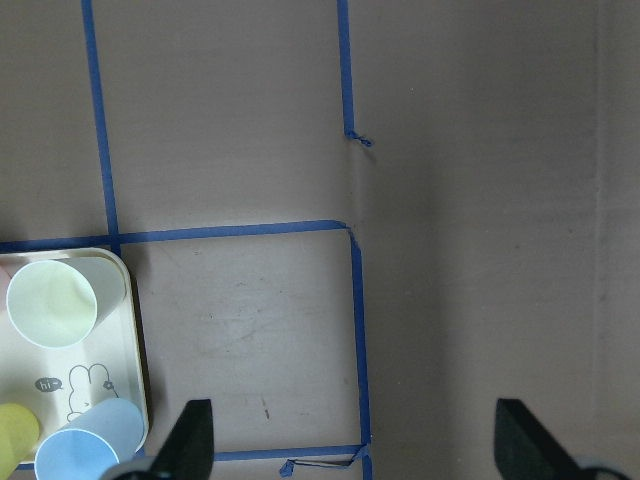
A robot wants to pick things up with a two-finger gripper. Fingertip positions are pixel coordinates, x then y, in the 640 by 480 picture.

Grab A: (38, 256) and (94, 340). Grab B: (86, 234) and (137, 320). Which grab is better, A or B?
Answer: A

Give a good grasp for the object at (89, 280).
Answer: [[46, 252], [93, 340]]

